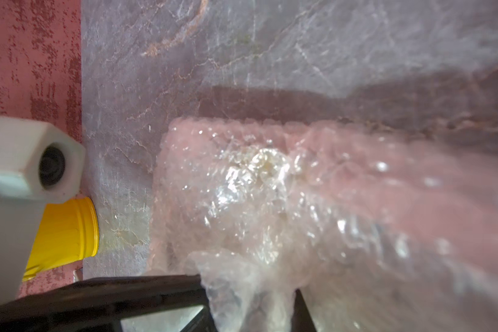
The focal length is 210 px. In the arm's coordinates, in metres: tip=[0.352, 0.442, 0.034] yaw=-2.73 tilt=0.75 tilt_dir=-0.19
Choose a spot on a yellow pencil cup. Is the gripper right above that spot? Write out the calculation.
Yellow pencil cup: pixel (66, 232)
Spot straight below the gripper: (297, 278)
Offset right in the picture ≈ -0.351 m
Offset up in the picture ≈ -0.033 m (measured in the arm's xy plane; from this camera angle, the point appears above the landing spot)
Picture right, in the arm's axes = (cos(yaw), sin(yaw)) = (cos(-2.73), sin(-2.73)) = (-0.916, -0.400)
Picture up, in the arm's axes = (-sin(yaw), cos(yaw)) = (0.400, -0.916)
Move = offset right * picture right + offset up * picture up = -0.351 * (-0.916, -0.400) + (-0.033) * (0.400, -0.916) = (0.308, 0.171) m
Goal = tip + move = (0.352, 0.442) + (0.308, 0.171) = (0.660, 0.613) m
Distance to move = sqrt(0.308^2 + 0.171^2) = 0.352 m
Lined up (within 0.02 m)? 0.352 >= 0.02, so no
